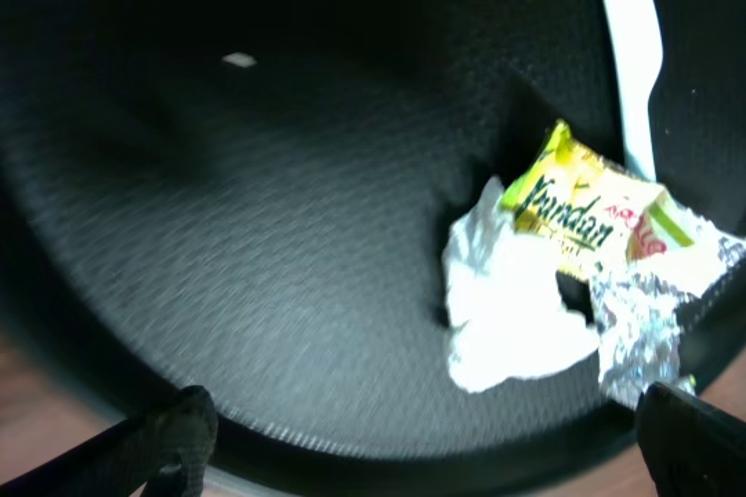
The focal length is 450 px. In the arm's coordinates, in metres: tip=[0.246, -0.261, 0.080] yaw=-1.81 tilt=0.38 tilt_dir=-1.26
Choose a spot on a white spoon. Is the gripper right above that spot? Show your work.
White spoon: at (634, 28)
Going straight down, the gripper lands at: (354, 281)
Error right in the picture ≈ 0.111 m
Error up in the picture ≈ 0.097 m
Picture right, in the arm's axes = (cos(yaw), sin(yaw)) = (cos(-1.81), sin(-1.81)) = (-0.237, -0.972)
Picture up, in the arm's axes = (-sin(yaw), cos(yaw)) = (0.972, -0.237)
Move = error right · picture right + error up · picture up = 0.111 · (-0.237, -0.972) + 0.097 · (0.972, -0.237) = (0.068, -0.131) m
Target = tip + move = (0.246, -0.261) + (0.068, -0.131) = (0.314, -0.392) m
Distance to move = √(0.068² + (-0.131)²) = 0.148 m
Lined up (within 0.02 m)? 0.148 ≥ 0.02, so no
